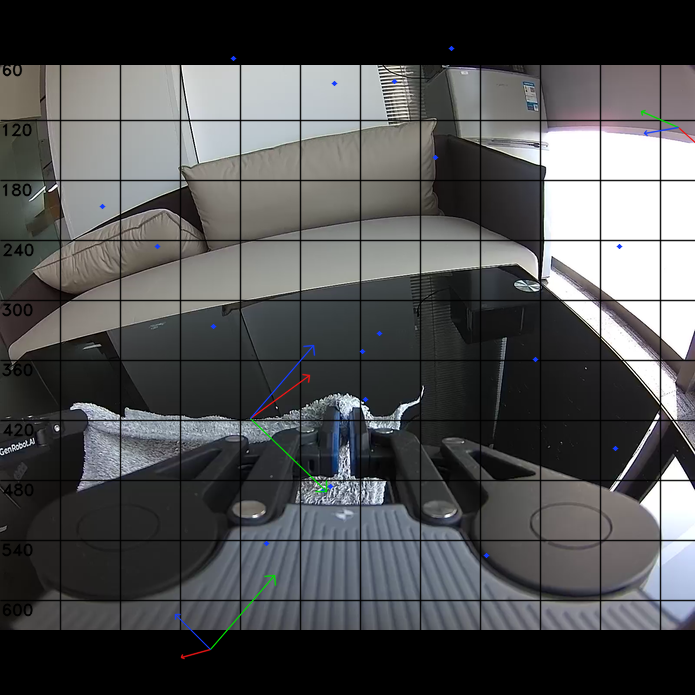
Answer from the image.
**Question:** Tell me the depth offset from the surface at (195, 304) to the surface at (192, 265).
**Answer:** Approx. 13.2 inches

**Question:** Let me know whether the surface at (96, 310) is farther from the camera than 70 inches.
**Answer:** No

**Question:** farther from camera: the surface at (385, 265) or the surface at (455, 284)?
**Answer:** The surface at (385, 265)

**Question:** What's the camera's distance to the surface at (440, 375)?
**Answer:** Approx. 10.2 inches

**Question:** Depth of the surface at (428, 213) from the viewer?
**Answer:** Approx. 42.2 inches

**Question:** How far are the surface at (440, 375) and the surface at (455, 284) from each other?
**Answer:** Approx. 7.6 inches

